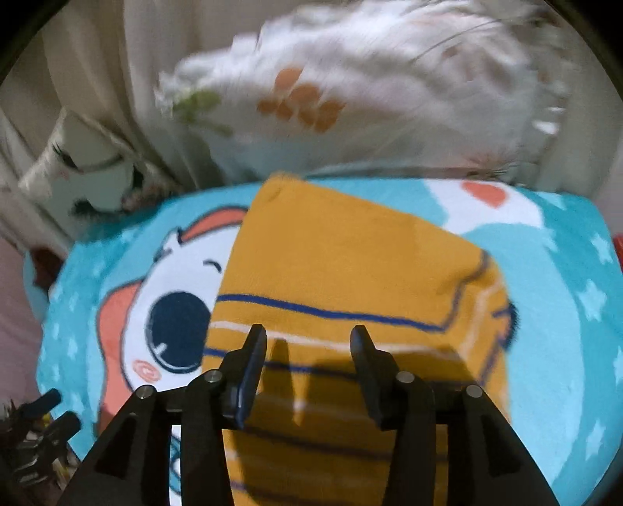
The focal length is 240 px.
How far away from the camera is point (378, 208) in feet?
0.641

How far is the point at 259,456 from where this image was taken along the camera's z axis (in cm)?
10.2

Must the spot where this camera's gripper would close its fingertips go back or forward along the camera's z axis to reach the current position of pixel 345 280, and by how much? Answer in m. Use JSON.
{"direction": "forward", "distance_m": 0.033}

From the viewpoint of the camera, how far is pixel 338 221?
19.0cm

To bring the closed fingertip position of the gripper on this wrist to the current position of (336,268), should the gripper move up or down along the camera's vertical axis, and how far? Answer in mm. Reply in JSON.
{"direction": "up", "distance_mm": 34}

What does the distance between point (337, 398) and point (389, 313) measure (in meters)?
0.063

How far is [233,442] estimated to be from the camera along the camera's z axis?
0.107 metres

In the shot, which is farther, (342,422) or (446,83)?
(446,83)

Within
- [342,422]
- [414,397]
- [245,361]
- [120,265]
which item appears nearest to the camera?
[414,397]

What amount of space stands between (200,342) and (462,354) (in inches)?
9.06

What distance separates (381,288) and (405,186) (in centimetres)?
15.6

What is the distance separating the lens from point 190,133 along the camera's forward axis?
11.23 inches

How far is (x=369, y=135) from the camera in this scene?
21.4cm

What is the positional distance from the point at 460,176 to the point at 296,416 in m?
0.297

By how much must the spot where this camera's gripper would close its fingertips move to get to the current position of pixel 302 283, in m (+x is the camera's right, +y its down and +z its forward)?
(-0.004, -0.024, 0.033)

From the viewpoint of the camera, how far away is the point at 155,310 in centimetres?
25.2

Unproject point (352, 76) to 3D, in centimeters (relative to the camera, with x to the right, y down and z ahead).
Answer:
(4.1, -16.8, 16.1)

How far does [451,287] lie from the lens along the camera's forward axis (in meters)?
0.149

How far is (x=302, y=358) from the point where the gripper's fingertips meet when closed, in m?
0.020

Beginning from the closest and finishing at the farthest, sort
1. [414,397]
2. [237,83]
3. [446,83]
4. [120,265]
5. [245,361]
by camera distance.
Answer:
[414,397]
[245,361]
[446,83]
[237,83]
[120,265]

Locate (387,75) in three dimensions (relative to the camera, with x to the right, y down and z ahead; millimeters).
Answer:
(71, -168, 152)

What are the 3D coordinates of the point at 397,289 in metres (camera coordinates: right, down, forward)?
(0.062, 0.016, 0.155)

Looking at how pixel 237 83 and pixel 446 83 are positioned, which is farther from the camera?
pixel 237 83

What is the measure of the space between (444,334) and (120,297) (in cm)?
40.6

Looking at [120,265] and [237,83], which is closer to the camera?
[237,83]

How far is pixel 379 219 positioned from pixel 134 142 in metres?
0.364

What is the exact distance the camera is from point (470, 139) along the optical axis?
0.182 m
